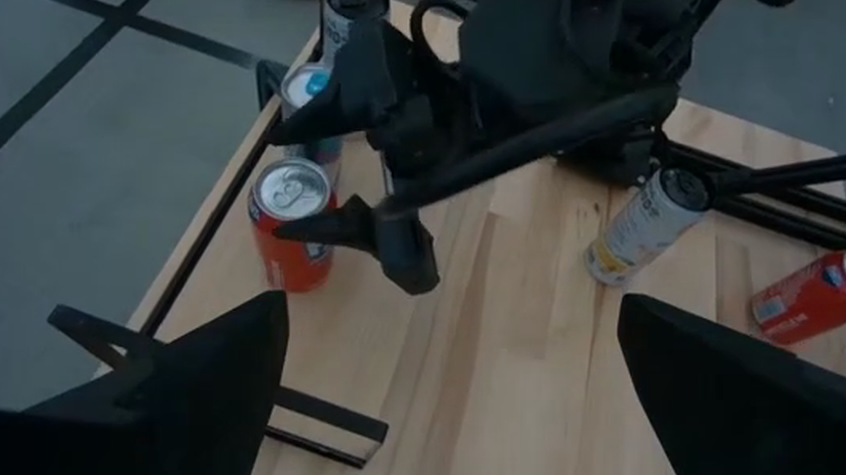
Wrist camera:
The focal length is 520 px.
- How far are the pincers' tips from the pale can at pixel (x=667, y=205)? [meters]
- 0.395 m
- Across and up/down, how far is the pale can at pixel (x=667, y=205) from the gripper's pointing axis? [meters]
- right: 0.202 m, down: 0.075 m
